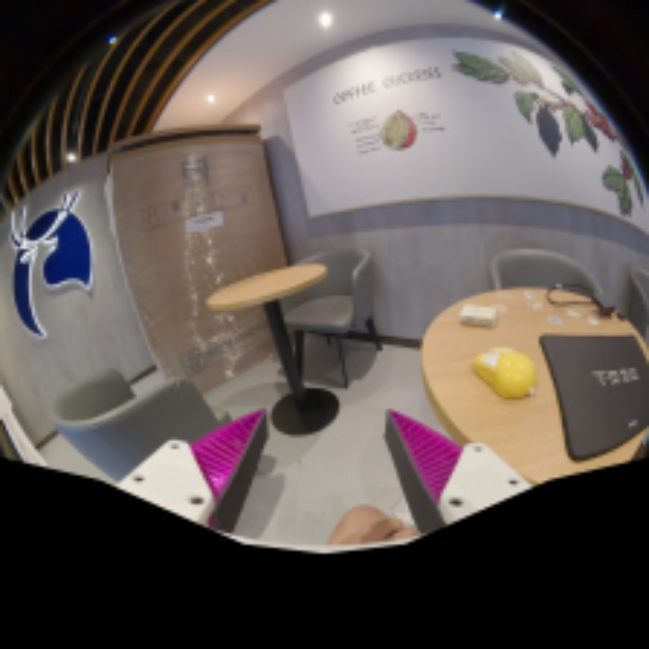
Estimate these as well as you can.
Query: Which one is more in the foreground, the surface at (198, 415) or the surface at (502, 201)?
Result: The surface at (198, 415)
Query: distance from camera to the small round wooden side table at (270, 291) (inches)?
Result: Approximately 35.8 inches
Query: Checking: how far is the yellow mouse at (508, 372) from my camera right now (inches)?
Result: Approximately 8.9 inches
Query: Compare the surface at (262, 157) with the grey seat at (131, 427): which one is closer to the camera?
Result: The grey seat at (131, 427)
Query: Estimate the camera's range to the surface at (496, 340). I need it in inches.
Result: Approximately 13.1 inches
Query: Am I right that the surface at (149, 250) is closer to the camera than the surface at (152, 473), or not? (Y/N)
Result: N
